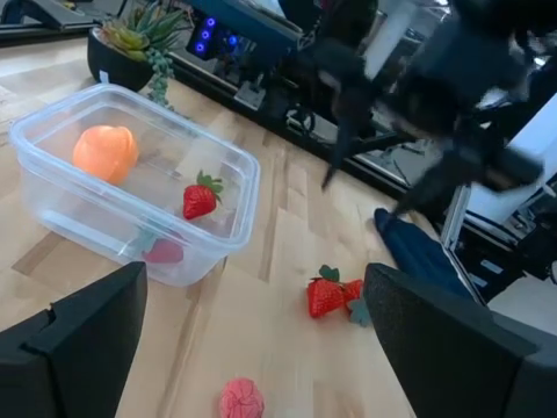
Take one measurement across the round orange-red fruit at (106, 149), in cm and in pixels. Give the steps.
Actual size ~ 5.1 cm
Endpoints: (79, 137), (135, 163)
Apparent size = sqrt((135 - 79)**2 + (163 - 137)**2) = 62 px
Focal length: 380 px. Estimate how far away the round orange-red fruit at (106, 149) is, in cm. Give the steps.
Distance = focal length * actual size / apparent size = 380 * 5.1 / 62 = 31.3 cm
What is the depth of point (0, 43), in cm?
47.1
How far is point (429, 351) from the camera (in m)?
0.079
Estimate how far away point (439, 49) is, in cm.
24.2
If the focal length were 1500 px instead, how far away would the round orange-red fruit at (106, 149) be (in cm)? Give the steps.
Distance = focal length * actual size / apparent size = 1500 * 5.1 / 62 = 123.4 cm
